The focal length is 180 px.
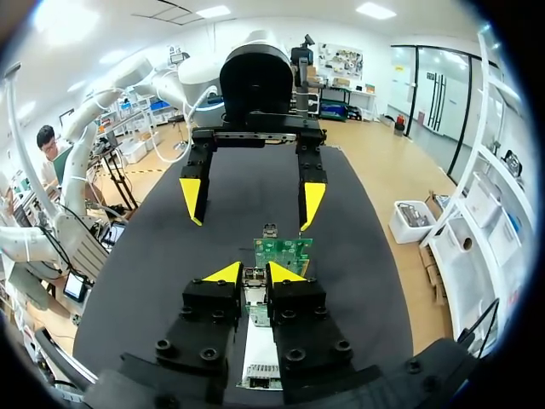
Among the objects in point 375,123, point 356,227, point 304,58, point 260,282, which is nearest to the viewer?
point 260,282

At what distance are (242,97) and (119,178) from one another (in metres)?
1.592

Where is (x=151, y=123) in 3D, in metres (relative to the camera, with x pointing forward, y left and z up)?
(3.321, 2.570, 1.749)

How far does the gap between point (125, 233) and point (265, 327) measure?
1.399 ft

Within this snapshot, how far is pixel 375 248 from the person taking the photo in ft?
1.039

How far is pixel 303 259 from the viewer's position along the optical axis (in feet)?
0.691

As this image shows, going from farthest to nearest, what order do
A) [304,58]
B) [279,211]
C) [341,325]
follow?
[304,58] → [279,211] → [341,325]

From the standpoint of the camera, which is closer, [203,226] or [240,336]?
[240,336]

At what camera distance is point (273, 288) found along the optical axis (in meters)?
0.079

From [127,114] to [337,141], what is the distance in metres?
3.488

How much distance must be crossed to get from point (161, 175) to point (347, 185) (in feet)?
6.987

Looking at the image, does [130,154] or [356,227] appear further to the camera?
[130,154]

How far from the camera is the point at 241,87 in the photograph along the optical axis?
14.2cm

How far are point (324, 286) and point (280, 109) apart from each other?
28.2 centimetres

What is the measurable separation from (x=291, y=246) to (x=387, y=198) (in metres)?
1.792

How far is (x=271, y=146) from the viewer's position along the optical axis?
2.259ft

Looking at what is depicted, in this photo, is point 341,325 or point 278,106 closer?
point 278,106

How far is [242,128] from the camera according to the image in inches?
6.85

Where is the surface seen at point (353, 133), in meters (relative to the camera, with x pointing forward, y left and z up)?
(2.800, -1.648, 1.197)

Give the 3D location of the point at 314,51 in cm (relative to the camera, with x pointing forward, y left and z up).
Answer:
(285.6, -115.5, 327.9)

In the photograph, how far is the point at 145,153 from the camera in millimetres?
2500

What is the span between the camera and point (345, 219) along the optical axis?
15.33 inches

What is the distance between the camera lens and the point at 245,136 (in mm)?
179
